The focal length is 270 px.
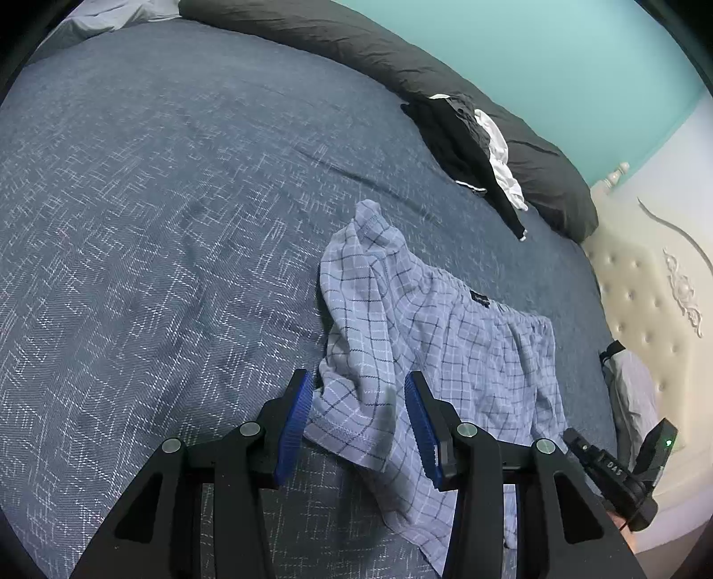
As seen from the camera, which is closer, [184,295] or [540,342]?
[184,295]

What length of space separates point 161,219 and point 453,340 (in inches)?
9.56

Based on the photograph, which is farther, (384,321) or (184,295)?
(384,321)

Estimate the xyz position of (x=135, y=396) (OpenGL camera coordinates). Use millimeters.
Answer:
(-110, -46, -97)

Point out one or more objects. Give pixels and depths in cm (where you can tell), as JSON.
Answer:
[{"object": "dark bolster pillow", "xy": [526, 147], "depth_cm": 70.1}, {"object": "blue bedspread", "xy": [156, 223], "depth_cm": 13.7}, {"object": "plaid boxer shorts", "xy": [428, 339], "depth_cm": 21.1}, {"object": "tufted cream headboard", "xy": [642, 294]}]

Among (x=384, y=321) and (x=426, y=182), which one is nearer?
(x=384, y=321)

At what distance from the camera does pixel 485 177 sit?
505 mm

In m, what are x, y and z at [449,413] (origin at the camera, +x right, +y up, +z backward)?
(0.032, -0.038, -0.087)

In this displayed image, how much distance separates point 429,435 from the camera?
0.258 ft

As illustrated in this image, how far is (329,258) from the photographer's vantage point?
0.18 m

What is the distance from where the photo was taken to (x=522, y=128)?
721mm

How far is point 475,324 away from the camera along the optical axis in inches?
9.71

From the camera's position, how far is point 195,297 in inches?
5.39

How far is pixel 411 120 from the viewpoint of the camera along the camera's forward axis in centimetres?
57.4

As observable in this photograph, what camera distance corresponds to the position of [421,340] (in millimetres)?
208

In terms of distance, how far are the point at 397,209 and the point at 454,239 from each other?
0.09 m

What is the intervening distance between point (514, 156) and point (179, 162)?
0.93m

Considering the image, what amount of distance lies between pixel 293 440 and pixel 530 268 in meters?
0.56
